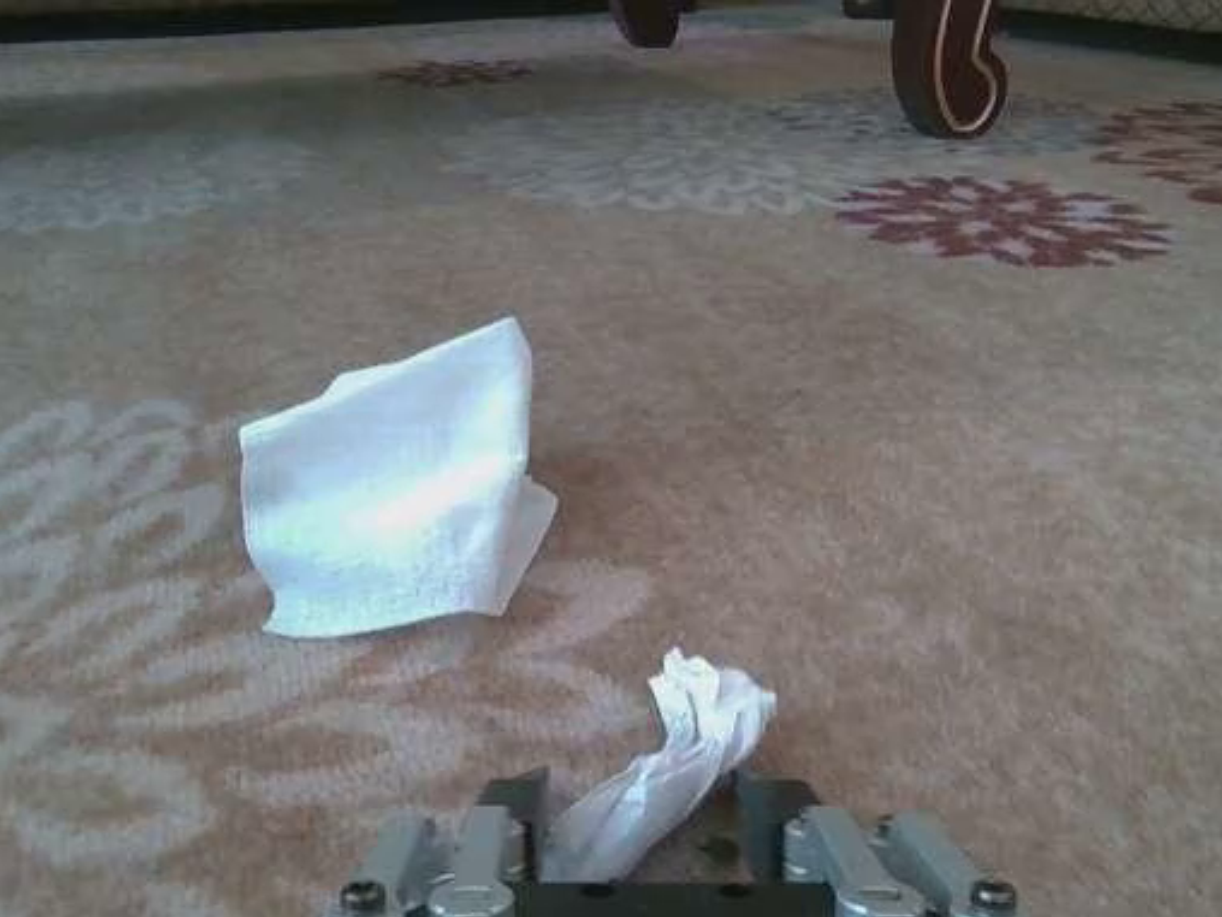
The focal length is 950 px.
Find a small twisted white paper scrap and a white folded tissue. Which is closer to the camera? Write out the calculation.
Small twisted white paper scrap: at (681, 725), depth ~ 22.6 cm
White folded tissue: at (398, 511), depth ~ 28.5 cm
Comparison: 22.6 < 28.5
Closer to the camera: small twisted white paper scrap
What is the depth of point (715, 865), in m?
0.20
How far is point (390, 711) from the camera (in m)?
0.25
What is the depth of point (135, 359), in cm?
44.6
